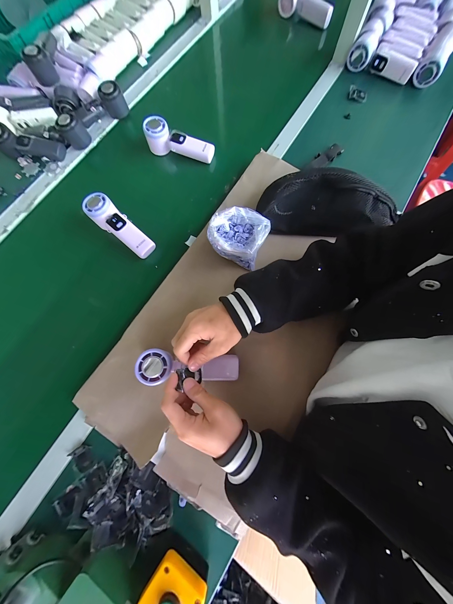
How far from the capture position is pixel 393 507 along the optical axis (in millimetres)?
188

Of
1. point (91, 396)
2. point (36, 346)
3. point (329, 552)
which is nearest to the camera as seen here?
point (329, 552)

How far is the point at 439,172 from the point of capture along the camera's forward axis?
125.7 cm

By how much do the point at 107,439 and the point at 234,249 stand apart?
396 mm

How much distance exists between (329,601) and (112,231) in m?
0.642

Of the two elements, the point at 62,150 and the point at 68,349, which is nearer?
the point at 62,150

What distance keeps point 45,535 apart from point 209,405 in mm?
349

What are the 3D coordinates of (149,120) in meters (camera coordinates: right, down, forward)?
(-0.177, -0.414, 0.482)

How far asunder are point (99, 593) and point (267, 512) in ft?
0.811

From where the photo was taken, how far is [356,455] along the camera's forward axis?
238 millimetres

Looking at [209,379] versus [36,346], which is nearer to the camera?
[209,379]

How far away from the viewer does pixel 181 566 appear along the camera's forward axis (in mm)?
285

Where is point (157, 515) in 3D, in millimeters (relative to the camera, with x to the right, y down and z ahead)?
(-103, 319, 315)

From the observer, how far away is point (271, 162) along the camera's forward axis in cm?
48.9

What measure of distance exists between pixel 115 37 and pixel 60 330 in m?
0.808

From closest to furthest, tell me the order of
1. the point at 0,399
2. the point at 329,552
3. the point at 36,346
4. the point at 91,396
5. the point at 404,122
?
the point at 329,552, the point at 91,396, the point at 0,399, the point at 36,346, the point at 404,122

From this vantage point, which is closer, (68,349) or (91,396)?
(91,396)

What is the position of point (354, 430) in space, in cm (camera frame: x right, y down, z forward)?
(15.0, 15.2, 24.8)

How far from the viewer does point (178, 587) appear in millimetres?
273

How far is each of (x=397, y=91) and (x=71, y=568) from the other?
1.194 m

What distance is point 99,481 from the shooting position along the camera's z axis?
0.344 meters

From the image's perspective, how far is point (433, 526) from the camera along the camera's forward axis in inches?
6.41

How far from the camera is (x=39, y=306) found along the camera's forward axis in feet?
1.855
